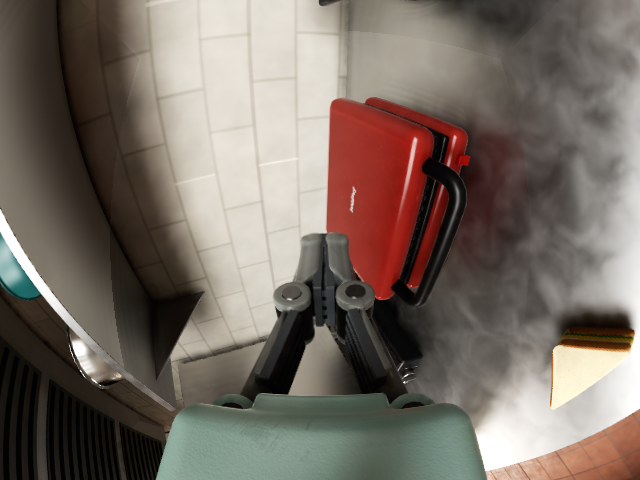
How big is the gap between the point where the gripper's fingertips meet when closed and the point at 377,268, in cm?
29.2

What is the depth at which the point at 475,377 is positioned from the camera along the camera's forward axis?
0.389 m

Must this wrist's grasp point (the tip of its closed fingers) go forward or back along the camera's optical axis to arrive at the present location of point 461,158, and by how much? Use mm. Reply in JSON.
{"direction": "forward", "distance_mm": 165}

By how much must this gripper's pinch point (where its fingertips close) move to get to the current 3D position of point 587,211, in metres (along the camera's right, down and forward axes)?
(0.281, -0.044, 0.045)

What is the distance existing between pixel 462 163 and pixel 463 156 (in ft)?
0.034

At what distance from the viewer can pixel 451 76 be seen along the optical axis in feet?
0.980

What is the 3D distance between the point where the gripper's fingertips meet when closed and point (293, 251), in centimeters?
67.7

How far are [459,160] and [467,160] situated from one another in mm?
16

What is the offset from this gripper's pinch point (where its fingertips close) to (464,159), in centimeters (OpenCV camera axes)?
(18.7, -11.9, 16.9)

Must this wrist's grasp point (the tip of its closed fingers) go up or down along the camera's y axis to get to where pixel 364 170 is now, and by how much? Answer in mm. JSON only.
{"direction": "up", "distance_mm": 114}

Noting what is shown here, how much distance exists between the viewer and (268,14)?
39.4 centimetres

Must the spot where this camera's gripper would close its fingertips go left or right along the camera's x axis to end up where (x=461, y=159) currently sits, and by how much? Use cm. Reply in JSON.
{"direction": "right", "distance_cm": 18.1}

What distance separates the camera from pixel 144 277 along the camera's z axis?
629 mm

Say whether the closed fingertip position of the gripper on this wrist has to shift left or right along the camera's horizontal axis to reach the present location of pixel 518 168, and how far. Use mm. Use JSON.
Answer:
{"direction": "right", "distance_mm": 239}

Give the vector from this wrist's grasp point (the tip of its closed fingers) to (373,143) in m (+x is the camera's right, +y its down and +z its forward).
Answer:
(0.069, -0.142, 0.199)

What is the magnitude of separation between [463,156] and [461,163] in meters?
0.010

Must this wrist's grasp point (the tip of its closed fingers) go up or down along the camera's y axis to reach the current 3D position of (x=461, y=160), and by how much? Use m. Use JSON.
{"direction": "up", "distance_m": 0.117}

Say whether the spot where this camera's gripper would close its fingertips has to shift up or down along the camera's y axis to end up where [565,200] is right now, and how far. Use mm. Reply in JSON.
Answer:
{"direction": "up", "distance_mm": 57}

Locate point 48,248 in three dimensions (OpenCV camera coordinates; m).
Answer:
(-0.402, 0.013, 0.249)

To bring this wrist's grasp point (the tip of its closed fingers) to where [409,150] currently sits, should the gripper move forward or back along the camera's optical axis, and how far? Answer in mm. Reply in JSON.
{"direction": "forward", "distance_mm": 144}
